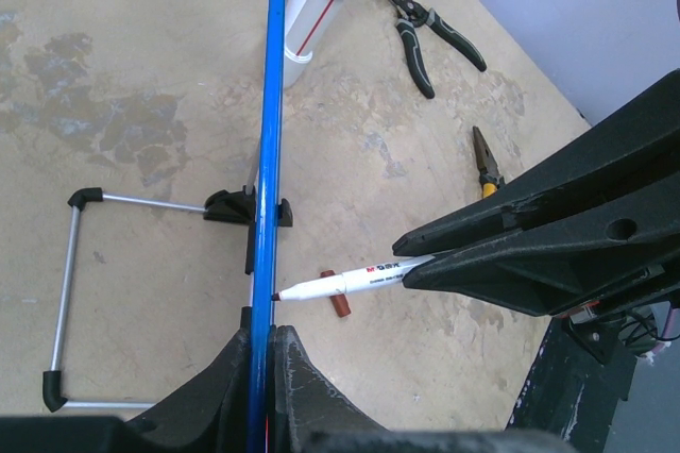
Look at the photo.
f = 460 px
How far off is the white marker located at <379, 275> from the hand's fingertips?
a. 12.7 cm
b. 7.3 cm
b
